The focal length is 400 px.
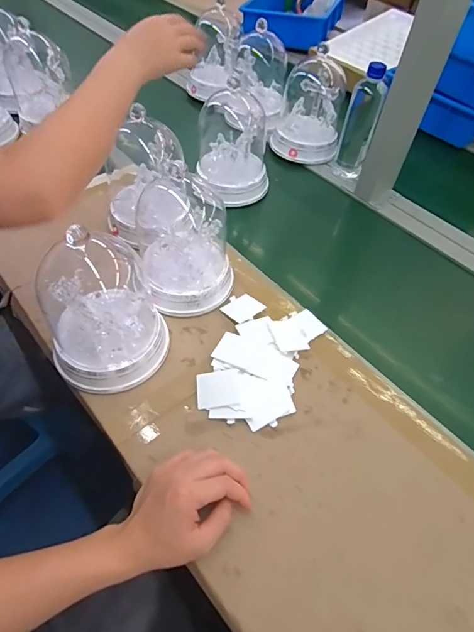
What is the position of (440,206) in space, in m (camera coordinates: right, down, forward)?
(0.635, -0.341, 1.239)

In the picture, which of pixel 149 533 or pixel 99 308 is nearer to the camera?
pixel 149 533

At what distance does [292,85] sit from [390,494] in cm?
80.3

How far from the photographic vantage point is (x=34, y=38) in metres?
0.86

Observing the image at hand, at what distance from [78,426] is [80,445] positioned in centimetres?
8.7

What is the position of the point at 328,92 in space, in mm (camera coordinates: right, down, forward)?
(194, -475, 845)

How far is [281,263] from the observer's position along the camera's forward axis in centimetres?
105.5

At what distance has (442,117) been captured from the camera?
0.94m

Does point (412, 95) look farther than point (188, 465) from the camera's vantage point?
Yes

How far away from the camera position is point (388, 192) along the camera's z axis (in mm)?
839

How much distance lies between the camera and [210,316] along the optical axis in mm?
611

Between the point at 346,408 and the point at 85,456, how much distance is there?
90.5 cm

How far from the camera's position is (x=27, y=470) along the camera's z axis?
1049 millimetres

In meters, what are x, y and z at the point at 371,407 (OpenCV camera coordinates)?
(0.180, 0.122, 0.533)

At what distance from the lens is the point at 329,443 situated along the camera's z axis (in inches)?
19.63

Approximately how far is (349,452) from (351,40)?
4.060 feet

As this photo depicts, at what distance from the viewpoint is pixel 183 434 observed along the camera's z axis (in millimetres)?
496

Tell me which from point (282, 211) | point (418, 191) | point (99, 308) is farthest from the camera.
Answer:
point (418, 191)

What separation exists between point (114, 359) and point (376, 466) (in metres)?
0.35

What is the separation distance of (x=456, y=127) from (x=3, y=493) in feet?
4.70

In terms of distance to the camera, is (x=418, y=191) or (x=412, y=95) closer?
(x=412, y=95)

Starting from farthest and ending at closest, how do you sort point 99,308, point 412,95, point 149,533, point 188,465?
point 412,95, point 99,308, point 188,465, point 149,533

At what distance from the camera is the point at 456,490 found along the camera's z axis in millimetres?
476
